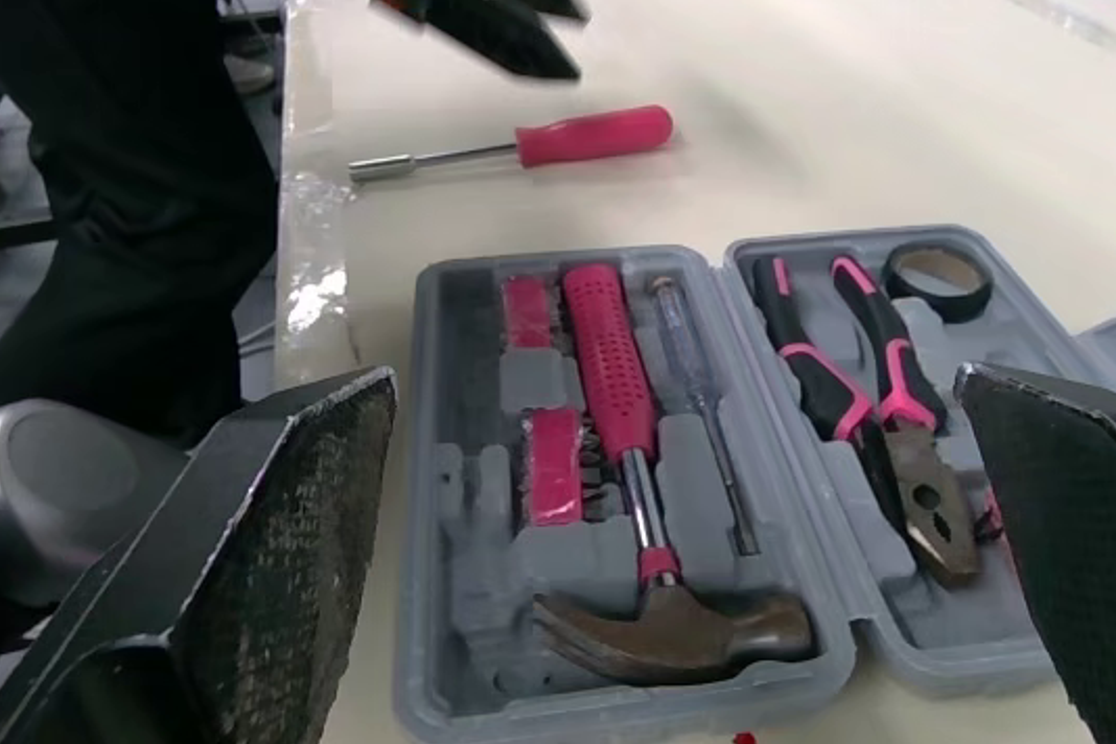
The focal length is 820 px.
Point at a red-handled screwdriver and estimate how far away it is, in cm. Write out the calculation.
Pixel: (630, 132)
Edges: (353, 177), (672, 124)
Apparent span = sqrt((672 - 353)^2 + (177 - 124)^2) = 323 px
Real span: about 17.5 cm
Distance from the camera = focal length * real span / apparent span = 820 * 17.5 / 323 = 44.4 cm
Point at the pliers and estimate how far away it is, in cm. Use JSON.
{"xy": [918, 490], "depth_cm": 25.5}
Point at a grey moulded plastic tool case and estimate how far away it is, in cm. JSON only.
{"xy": [481, 688], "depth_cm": 22.0}
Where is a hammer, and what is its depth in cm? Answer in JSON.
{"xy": [680, 640], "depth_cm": 21.8}
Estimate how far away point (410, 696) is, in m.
0.21
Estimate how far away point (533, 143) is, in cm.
43.9
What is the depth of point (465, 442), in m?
0.28
